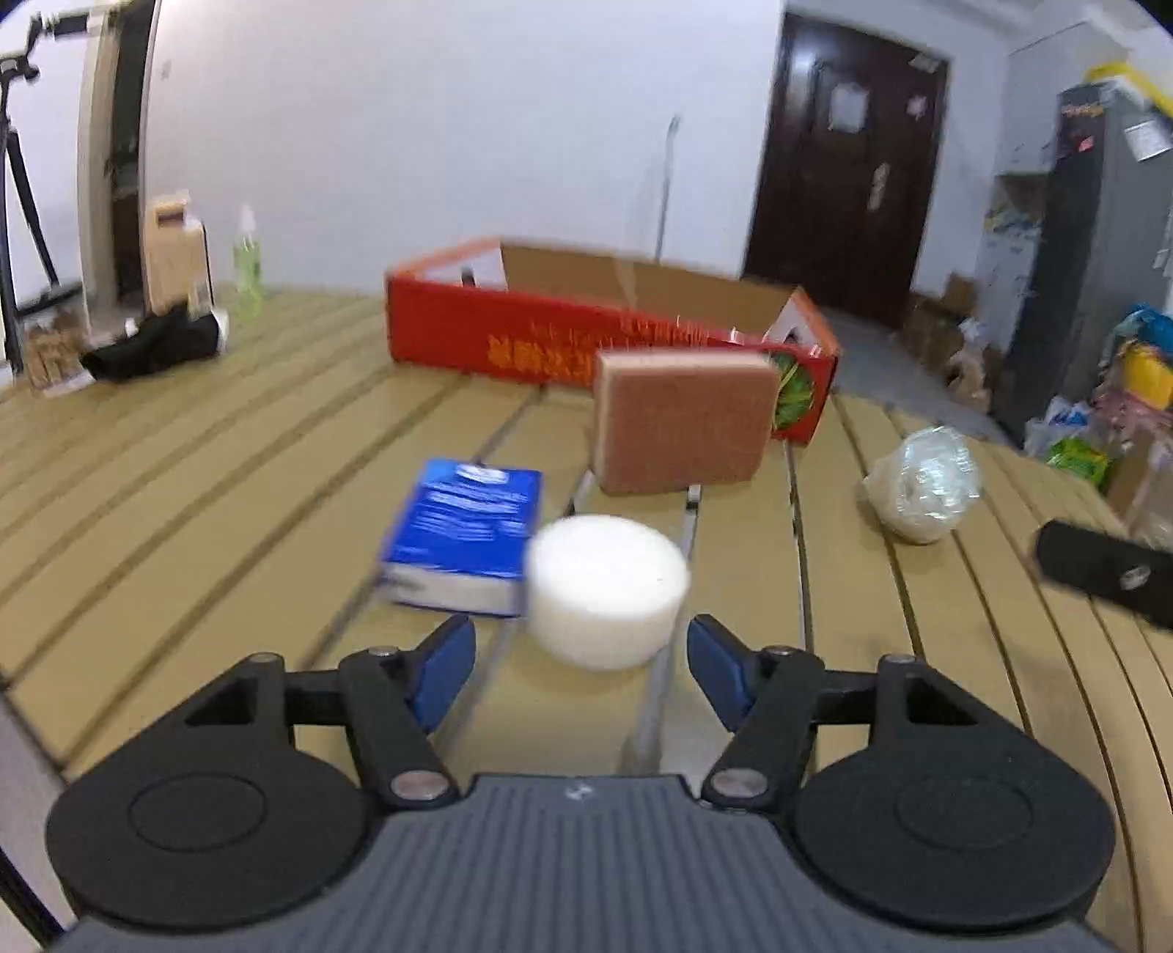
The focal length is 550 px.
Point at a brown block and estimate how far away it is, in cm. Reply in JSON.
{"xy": [682, 418], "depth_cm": 27.8}
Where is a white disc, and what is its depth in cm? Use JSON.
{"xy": [605, 580], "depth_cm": 18.4}
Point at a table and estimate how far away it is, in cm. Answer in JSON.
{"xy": [221, 470], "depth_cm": 26.2}
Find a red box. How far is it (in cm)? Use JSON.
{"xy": [609, 330], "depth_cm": 35.2}
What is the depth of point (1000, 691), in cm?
18.6
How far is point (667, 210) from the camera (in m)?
1.40
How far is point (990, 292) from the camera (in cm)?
256.0
